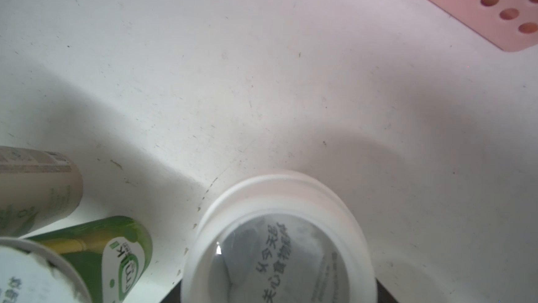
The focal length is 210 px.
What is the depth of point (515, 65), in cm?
15.3
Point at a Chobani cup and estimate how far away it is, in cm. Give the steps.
Location: (29, 182)
Opposite edges: (29, 149), (29, 230)
Apparent span = 230 − 149 = 81 px
True span ≈ 4.5 cm
Distance from the camera = focal length × true span ÷ apparent span = 210 × 4.5 ÷ 81 = 11.7 cm
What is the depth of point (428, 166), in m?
0.153
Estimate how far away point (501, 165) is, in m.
0.153
